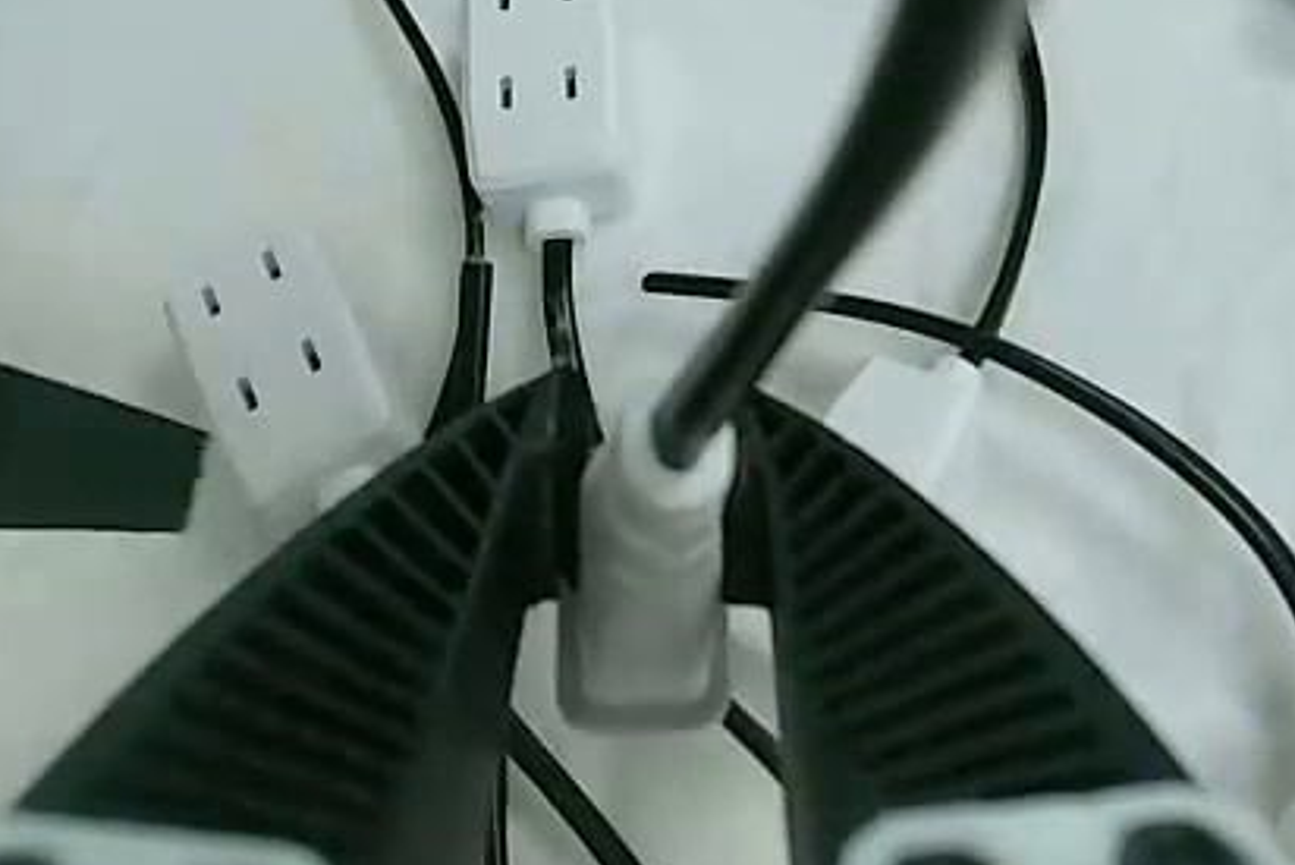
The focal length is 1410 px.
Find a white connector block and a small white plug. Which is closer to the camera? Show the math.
White connector block: at (542, 108), depth ≈ 24.5 cm
Small white plug: at (642, 665), depth ≈ 13.1 cm
Comparison: 13.1 < 24.5
Answer: small white plug
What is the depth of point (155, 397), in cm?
25.5
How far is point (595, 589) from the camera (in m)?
0.127
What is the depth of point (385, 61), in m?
0.289
